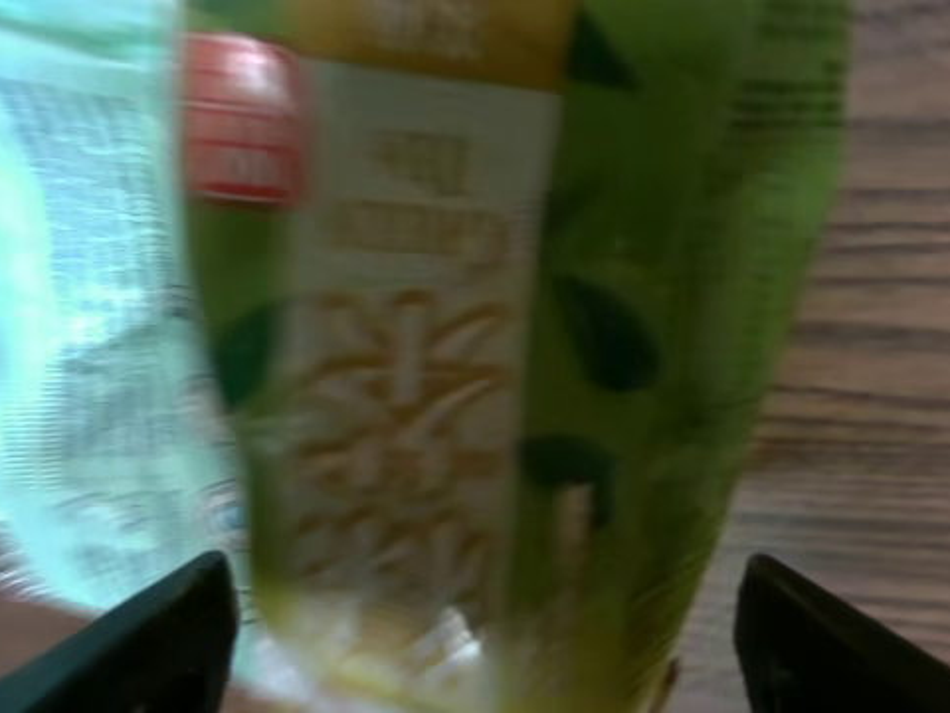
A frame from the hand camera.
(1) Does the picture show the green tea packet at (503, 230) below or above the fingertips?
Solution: above
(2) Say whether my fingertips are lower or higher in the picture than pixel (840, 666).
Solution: higher
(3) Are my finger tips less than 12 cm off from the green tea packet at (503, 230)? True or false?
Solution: true
